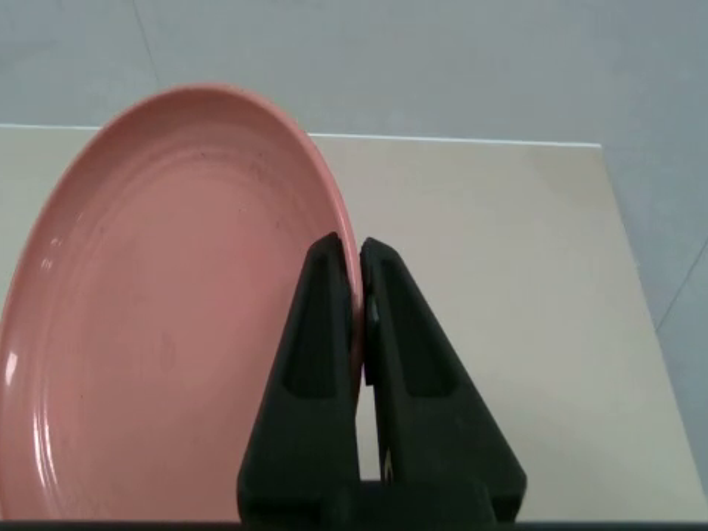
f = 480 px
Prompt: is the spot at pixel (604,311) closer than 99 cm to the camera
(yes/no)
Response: yes

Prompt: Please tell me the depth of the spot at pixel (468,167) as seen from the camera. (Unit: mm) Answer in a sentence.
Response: The spot at pixel (468,167) sits 606 mm from the camera.

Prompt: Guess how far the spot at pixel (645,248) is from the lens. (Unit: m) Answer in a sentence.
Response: Measured from the camera, the spot at pixel (645,248) is 0.705 m away.

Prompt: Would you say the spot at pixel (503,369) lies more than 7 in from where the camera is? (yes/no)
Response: yes

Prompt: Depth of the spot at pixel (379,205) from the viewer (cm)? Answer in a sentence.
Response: The estimated depth of the spot at pixel (379,205) from the camera is 55.7 cm.

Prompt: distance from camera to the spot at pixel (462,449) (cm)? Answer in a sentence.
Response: From the viewpoint of this photo, the spot at pixel (462,449) is 7.2 cm away.

